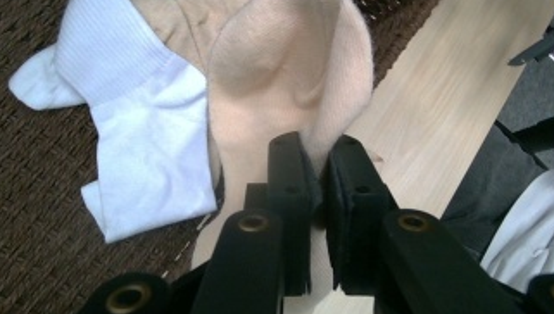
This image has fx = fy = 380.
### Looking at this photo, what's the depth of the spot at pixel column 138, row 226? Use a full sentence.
The range from the camera to the spot at pixel column 138, row 226 is 27 centimetres.

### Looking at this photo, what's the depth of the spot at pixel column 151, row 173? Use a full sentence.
The range from the camera to the spot at pixel column 151, row 173 is 27 centimetres.

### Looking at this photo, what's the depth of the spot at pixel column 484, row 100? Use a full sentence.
The range from the camera to the spot at pixel column 484, row 100 is 39 centimetres.

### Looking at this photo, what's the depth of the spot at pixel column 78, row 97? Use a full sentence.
The range from the camera to the spot at pixel column 78, row 97 is 27 centimetres.

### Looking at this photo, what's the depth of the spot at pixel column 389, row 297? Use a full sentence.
The range from the camera to the spot at pixel column 389, row 297 is 7 centimetres.

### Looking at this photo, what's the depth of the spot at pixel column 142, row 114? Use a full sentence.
The range from the camera to the spot at pixel column 142, row 114 is 27 centimetres.

